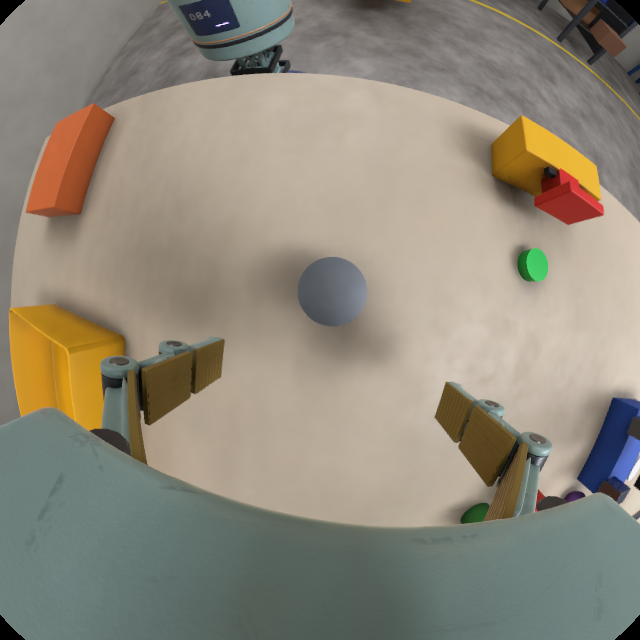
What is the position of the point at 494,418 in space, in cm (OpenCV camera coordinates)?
(10.0, 5.7, 12.0)

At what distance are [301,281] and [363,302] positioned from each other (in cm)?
4.9

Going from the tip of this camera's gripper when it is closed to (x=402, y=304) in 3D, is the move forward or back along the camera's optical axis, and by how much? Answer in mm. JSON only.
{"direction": "forward", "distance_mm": 60}

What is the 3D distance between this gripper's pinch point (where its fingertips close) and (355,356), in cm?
7.4

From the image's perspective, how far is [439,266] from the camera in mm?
248

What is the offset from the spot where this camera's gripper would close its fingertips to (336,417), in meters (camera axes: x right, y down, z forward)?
(0.008, 0.058, 0.076)

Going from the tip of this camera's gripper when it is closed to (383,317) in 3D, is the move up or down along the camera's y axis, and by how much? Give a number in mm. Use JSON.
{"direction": "up", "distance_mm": 50}

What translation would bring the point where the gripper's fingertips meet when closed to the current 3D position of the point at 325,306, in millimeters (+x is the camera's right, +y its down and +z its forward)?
(-6, -57, 1)

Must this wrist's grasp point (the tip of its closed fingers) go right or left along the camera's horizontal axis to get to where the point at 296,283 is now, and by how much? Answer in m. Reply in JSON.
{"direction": "left", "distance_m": 0.033}

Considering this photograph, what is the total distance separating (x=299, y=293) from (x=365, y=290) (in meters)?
0.049

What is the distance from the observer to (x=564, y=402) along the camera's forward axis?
0.249m

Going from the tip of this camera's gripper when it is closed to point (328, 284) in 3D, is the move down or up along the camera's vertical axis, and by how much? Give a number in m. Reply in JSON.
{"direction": "up", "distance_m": 0.074}

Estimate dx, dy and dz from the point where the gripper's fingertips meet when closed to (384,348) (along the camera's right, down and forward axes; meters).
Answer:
(0.056, -0.018, 0.066)

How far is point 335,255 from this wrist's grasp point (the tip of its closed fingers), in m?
0.127

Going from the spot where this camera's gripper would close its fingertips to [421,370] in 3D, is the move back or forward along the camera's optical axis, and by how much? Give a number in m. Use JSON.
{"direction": "forward", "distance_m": 0.065}

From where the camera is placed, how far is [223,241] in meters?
0.261

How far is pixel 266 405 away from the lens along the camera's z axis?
27.5 centimetres

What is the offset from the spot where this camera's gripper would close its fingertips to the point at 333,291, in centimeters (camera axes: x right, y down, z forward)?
(0.0, -6.8, -0.1)

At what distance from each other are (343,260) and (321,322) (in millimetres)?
49

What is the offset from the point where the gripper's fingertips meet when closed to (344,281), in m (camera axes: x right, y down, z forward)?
(0.008, -0.076, -0.002)
